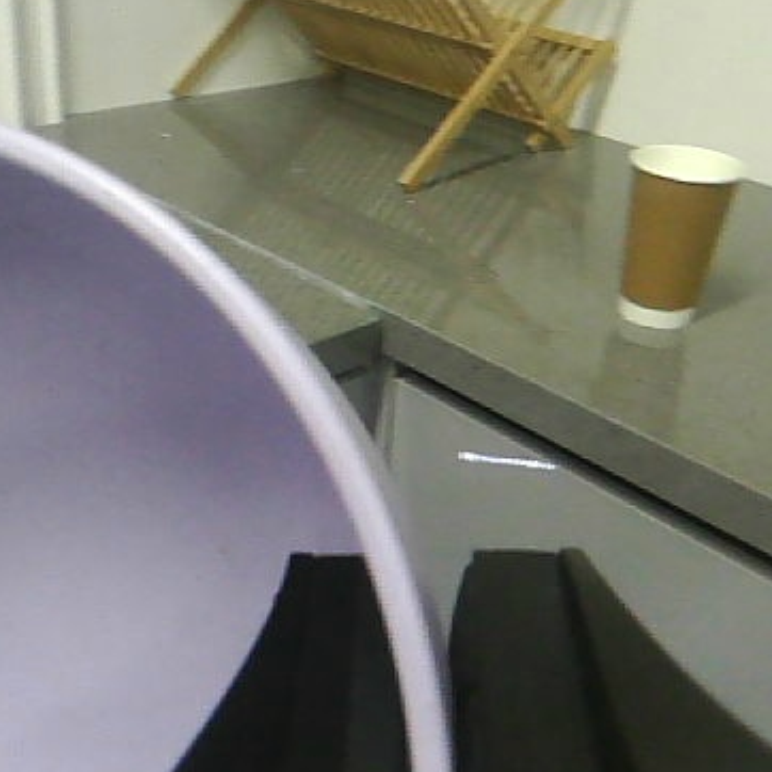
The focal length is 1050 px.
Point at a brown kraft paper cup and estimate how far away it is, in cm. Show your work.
Location: (683, 184)
Edges: (674, 326), (688, 148)
Size in pixels = sqrt((688 - 674)^2 + (326 - 148)^2) = 179 px
Real size ≈ 14.6 cm
Distance from the camera = focal length * real size / size in pixels = 1050 * 14.6 / 179 = 85.6 cm
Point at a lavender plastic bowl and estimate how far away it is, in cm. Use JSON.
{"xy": [47, 451], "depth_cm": 15.4}
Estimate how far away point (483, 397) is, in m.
0.80
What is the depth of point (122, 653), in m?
0.16
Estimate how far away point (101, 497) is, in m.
0.15
